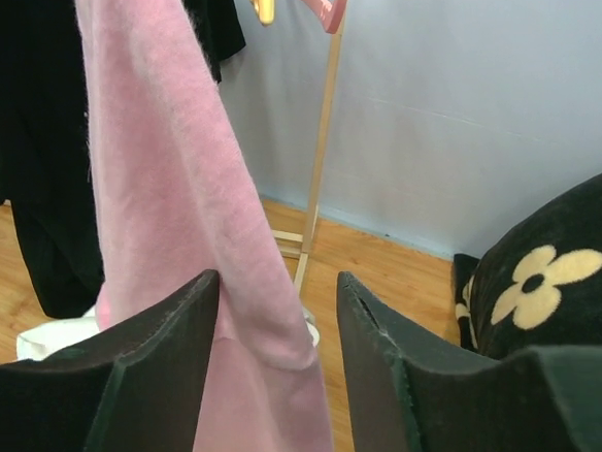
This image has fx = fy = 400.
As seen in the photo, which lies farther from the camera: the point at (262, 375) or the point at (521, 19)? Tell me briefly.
The point at (521, 19) is the farther one.
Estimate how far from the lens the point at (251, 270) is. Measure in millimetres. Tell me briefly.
Maybe 126 mm.
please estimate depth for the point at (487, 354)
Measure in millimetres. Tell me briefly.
Depth: 401 mm.
